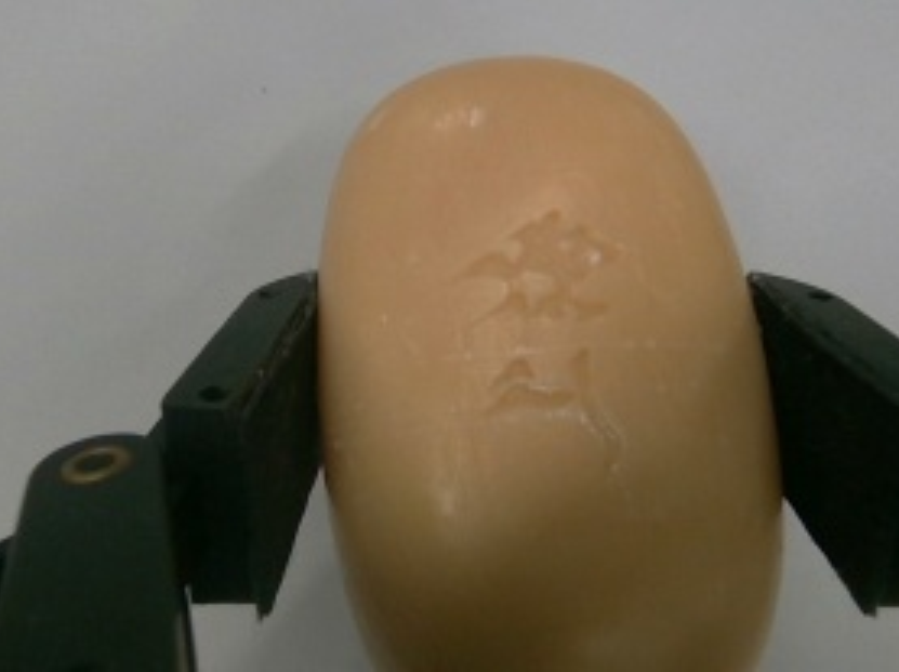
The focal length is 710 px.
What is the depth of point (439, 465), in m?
0.073
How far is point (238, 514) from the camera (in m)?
0.068
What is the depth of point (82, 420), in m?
0.132
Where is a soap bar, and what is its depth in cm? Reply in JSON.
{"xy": [550, 436], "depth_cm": 7.3}
